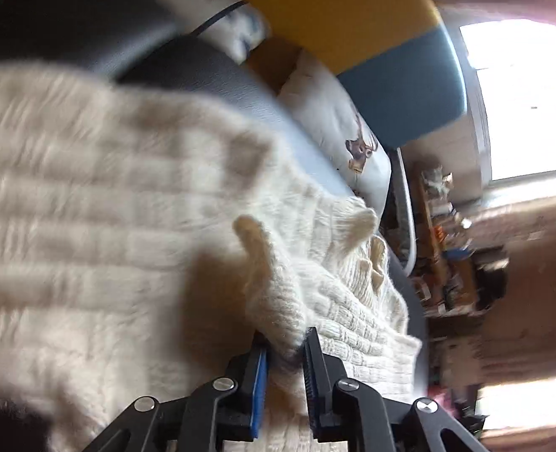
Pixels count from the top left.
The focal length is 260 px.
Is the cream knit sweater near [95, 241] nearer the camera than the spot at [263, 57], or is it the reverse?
It looks like the cream knit sweater near [95, 241] is nearer.

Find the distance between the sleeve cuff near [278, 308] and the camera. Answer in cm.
It's roughly 10.1 cm from the lens.

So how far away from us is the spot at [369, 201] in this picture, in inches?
Maybe 27.6 in.

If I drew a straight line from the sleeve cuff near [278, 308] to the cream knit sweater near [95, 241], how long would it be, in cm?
8.0 cm

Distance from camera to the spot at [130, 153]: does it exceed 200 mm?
no

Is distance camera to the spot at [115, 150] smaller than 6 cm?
no

